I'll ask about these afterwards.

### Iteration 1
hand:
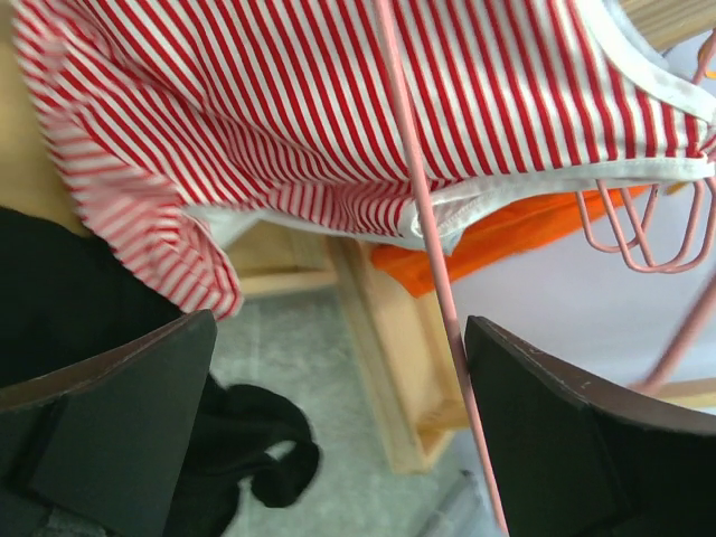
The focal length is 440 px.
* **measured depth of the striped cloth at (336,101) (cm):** 26.2
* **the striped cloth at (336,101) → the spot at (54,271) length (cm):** 19.8
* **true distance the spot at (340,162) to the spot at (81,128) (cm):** 15.6
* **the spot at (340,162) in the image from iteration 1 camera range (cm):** 28.3

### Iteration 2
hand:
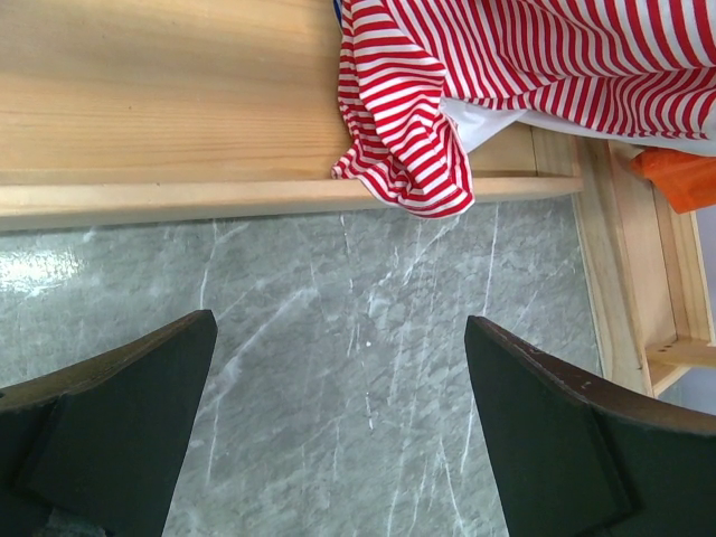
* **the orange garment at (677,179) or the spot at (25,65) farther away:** orange garment at (677,179)

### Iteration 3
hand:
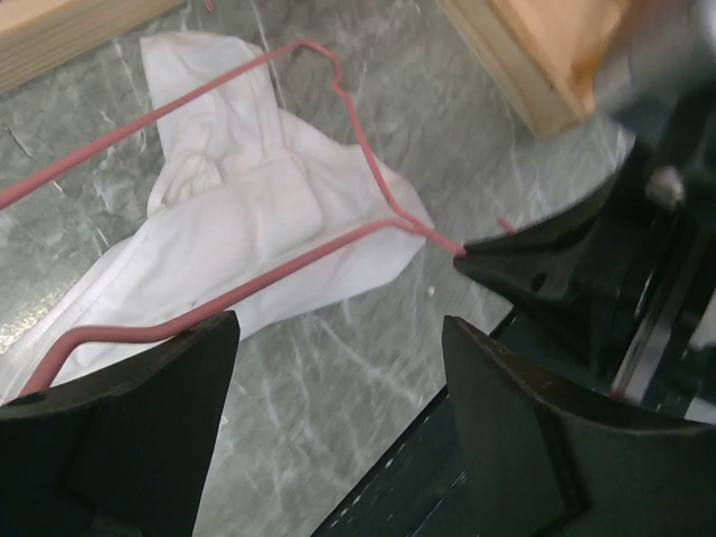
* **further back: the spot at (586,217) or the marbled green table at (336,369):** marbled green table at (336,369)
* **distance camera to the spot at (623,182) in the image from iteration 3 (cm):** 11.3
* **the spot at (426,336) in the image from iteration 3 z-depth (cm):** 38.8
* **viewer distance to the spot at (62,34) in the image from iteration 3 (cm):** 26.6
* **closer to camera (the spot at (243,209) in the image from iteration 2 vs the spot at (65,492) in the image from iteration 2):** spot at (65,492) in the image from iteration 2
